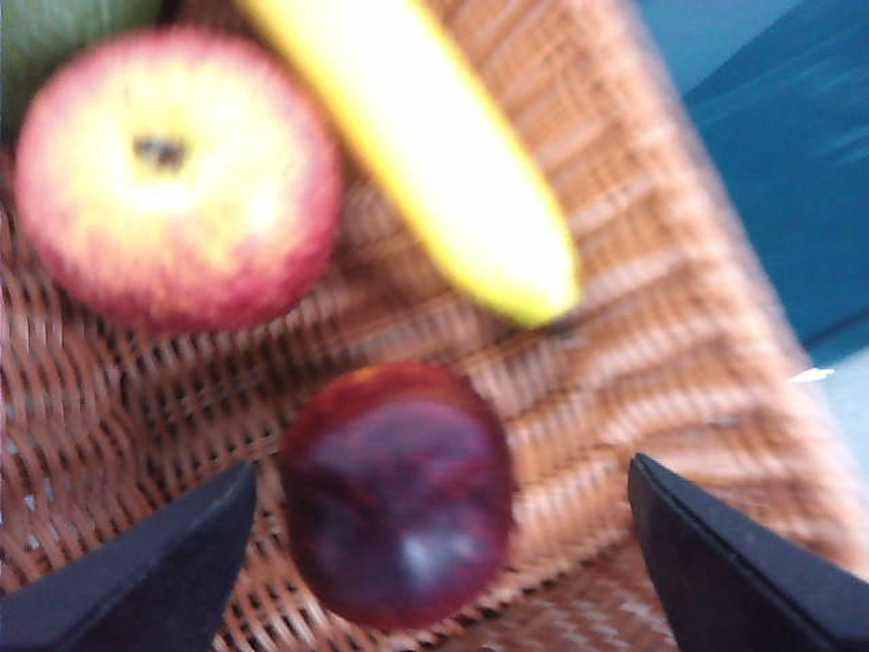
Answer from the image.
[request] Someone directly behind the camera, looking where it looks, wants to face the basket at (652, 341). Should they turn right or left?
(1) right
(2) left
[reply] (1)
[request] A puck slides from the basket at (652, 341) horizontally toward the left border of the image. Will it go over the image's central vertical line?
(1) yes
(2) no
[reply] (1)
